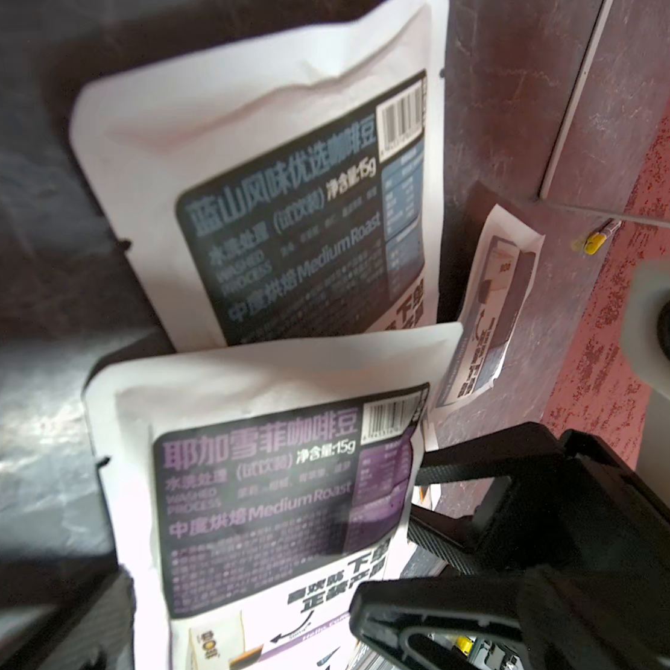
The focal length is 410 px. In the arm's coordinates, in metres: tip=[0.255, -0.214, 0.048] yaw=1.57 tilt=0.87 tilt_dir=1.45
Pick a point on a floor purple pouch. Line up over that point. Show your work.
Floor purple pouch: at (285, 502)
Going straight down, the gripper lands at: (266, 535)
Gap right in the image ~ 0.007 m
Gap up in the image ~ 0.007 m
Image right, in the arm's axes = (cos(yaw), sin(yaw)) = (cos(1.57), sin(1.57)) = (0.001, 1.000)
Image up, in the arm's axes = (-sin(yaw), cos(yaw)) = (-1.000, 0.001)
Move = gap right * image right + gap up * image up = 0.007 * (0.001, 1.000) + 0.007 * (-1.000, 0.001) = (-0.007, 0.007) m
Goal = tip + move = (0.255, -0.214) + (-0.007, 0.007) = (0.248, -0.207) m
Length of the move = sqrt((-0.007)**2 + 0.007**2) = 0.010 m
Lined up before moving (within 0.02 m)? 0.010 < 0.02, so yes
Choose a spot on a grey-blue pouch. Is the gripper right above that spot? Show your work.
Grey-blue pouch: at (285, 221)
Going straight down, the gripper lands at: (266, 535)
Gap right in the image ~ 0.021 m
Gap up in the image ~ 0.071 m
Image right, in the arm's axes = (cos(yaw), sin(yaw)) = (cos(1.57), sin(1.57)) = (0.001, 1.000)
Image up, in the arm's axes = (-sin(yaw), cos(yaw)) = (-1.000, 0.001)
Move = gap right * image right + gap up * image up = 0.021 * (0.001, 1.000) + 0.071 * (-1.000, 0.001) = (-0.071, 0.021) m
Goal = tip + move = (0.255, -0.214) + (-0.071, 0.021) = (0.184, -0.193) m
Length of the move = sqrt((-0.071)**2 + 0.021**2) = 0.074 m
Lined up (within 0.02 m)? 0.074 >= 0.02, so no
